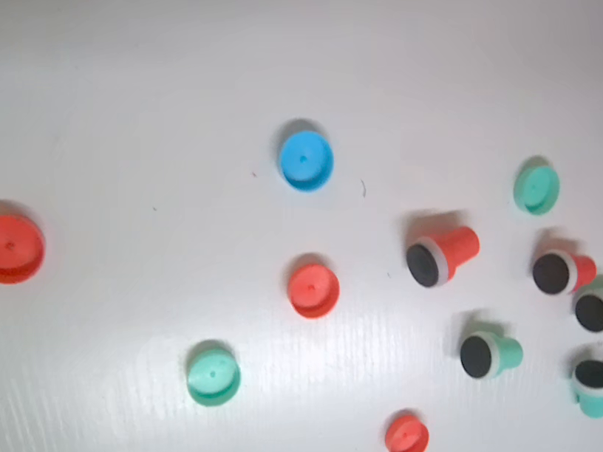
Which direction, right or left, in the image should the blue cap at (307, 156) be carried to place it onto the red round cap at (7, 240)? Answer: left
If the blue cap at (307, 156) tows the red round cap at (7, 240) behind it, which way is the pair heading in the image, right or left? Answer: right
